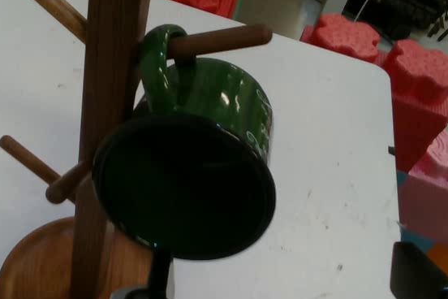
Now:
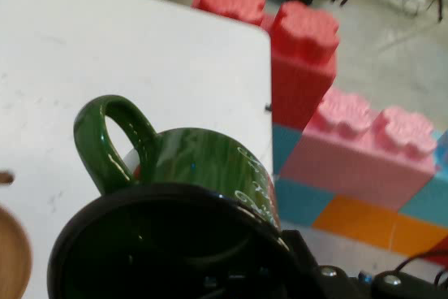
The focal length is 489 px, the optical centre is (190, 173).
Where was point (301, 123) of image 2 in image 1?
[407, 163]
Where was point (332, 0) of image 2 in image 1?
[429, 35]
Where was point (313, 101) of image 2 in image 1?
[424, 142]
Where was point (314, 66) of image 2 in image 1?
[429, 106]
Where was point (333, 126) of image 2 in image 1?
[441, 169]
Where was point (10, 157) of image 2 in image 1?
hidden
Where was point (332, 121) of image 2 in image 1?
[441, 164]
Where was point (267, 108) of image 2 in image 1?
[390, 152]
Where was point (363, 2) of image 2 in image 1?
out of view
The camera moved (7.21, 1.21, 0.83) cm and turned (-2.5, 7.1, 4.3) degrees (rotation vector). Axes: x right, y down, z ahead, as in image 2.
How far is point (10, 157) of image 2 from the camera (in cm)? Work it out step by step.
Same point in image 1: hidden, so can't triangulate
Depth by eye ≈ 51.3 cm
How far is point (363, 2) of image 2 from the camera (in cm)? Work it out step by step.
Same point in image 1: out of view, so can't triangulate
Depth by eye ≈ 229.6 cm
